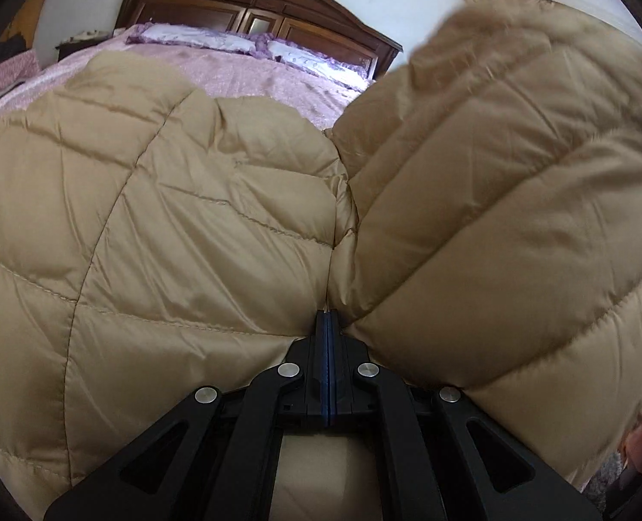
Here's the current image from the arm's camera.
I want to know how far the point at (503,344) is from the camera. Measured from the camera, the point at (503,344) is 5.4 cm away.
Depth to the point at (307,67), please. Measured from the camera, the point at (307,67) is 108.3 cm away.
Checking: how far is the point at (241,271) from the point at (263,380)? The actual distance between the point at (241,271) and the point at (263,380) is close to 4.9 cm.
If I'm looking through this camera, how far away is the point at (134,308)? In this image, the depth of the point at (134,308) is roughly 7.8 cm.
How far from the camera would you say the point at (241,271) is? The distance from the camera to the point at (241,271) is 10.5 cm.
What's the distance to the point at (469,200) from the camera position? The estimated depth of the point at (469,200) from the camera is 7.4 cm.
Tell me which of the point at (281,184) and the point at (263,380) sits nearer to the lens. Between the point at (281,184) and the point at (263,380), the one more in the foreground is the point at (263,380).
